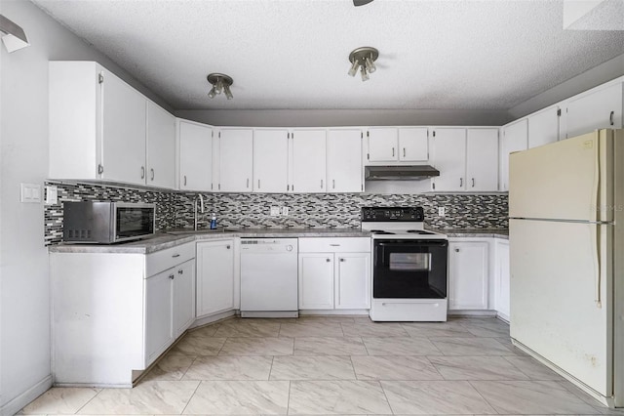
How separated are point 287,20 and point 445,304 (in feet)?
9.81

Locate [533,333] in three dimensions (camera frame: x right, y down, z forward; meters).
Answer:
(1.72, 0.97, 2.23)

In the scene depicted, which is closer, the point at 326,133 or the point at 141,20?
the point at 141,20

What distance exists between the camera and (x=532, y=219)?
225 cm

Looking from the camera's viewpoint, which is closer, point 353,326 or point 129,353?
point 129,353

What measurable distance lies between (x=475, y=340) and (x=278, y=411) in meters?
1.94

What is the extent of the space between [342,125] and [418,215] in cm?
150

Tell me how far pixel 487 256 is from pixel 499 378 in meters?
1.45

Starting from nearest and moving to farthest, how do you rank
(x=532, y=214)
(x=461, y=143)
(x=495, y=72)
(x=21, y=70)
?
(x=21, y=70) → (x=532, y=214) → (x=495, y=72) → (x=461, y=143)

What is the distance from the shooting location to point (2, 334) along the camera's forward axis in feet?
5.24

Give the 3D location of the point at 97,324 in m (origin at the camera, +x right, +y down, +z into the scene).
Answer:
(-1.42, 0.77, 1.91)

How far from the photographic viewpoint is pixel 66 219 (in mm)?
1939

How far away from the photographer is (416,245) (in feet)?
9.98

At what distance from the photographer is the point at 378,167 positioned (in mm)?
3404

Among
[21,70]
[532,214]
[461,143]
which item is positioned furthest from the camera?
[461,143]

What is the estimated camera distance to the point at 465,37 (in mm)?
2166

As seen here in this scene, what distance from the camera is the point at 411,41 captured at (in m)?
2.21

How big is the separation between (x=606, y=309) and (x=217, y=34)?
3.10m

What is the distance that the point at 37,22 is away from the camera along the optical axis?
1826 mm

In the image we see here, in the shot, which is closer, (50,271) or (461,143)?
(50,271)

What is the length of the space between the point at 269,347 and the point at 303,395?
721 millimetres

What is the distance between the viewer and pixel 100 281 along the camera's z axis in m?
1.91

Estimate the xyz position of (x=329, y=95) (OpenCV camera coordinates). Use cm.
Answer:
(19, -127, 326)
